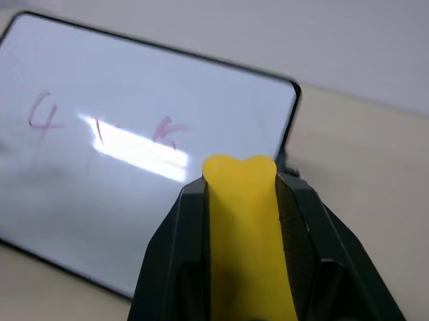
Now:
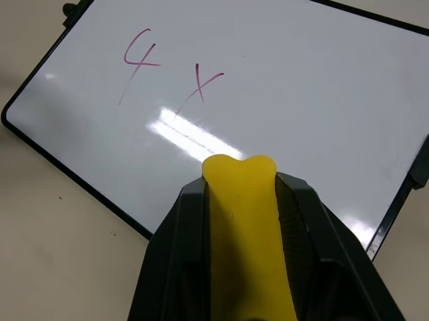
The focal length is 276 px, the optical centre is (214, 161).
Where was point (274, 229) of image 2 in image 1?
moved
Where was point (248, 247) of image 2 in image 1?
moved
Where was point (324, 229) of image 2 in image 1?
on the gripper
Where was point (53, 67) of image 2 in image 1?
out of view
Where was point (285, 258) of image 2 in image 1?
on the gripper
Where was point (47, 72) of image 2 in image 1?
out of view
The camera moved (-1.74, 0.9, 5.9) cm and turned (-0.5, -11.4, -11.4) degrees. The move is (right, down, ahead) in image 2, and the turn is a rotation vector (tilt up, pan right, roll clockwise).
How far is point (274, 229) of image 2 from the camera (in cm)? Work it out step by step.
Match in image 1: it moved, so can't triangulate
Depth by eye ≈ 9.2 cm
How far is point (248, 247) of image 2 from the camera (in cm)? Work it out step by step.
Match in image 1: it moved, so can't triangulate
Depth by eye ≈ 8.9 cm
